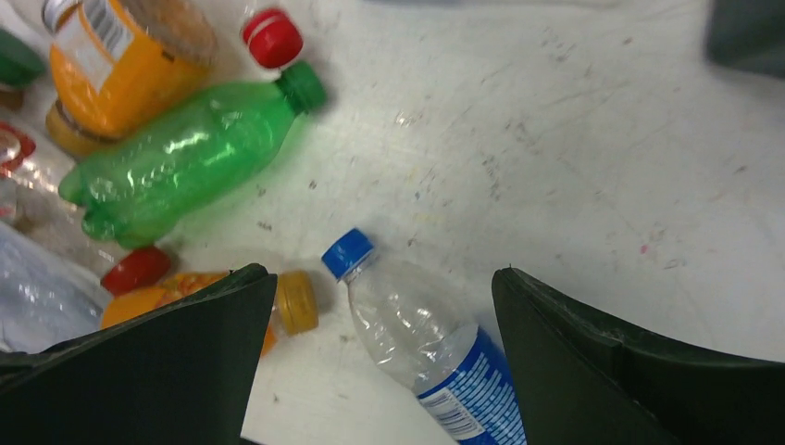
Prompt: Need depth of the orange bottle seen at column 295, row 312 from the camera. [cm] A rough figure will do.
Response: 24 cm

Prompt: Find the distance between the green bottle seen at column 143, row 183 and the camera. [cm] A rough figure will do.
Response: 22 cm

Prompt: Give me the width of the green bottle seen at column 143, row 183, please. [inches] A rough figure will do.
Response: 2 in

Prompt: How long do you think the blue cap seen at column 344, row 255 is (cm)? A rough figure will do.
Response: 3 cm

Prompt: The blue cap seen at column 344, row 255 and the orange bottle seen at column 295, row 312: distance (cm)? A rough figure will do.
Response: 5 cm

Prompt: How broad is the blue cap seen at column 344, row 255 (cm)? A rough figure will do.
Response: 2 cm

